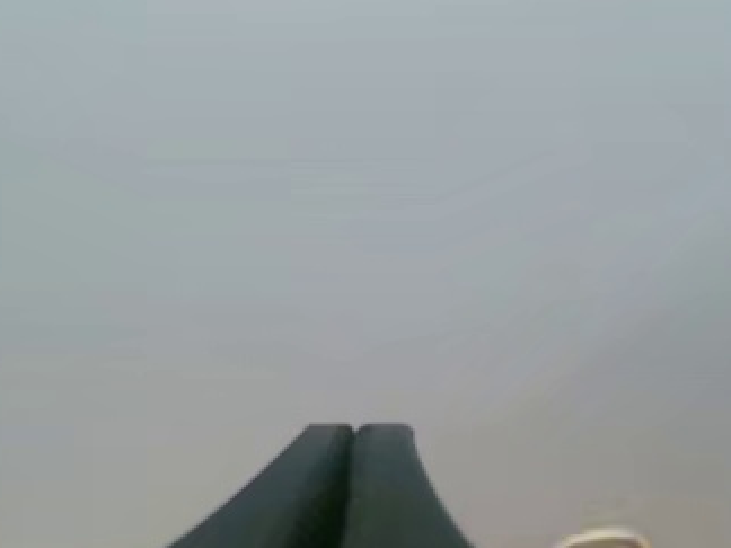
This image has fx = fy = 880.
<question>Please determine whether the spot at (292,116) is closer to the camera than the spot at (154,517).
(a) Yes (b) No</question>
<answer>(a)</answer>
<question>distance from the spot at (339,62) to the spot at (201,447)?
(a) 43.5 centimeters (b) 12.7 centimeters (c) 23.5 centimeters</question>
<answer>(c)</answer>
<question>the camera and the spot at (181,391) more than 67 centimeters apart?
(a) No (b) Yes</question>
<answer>(a)</answer>
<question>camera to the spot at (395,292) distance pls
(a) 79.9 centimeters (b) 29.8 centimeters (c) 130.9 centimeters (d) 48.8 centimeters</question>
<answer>(d)</answer>
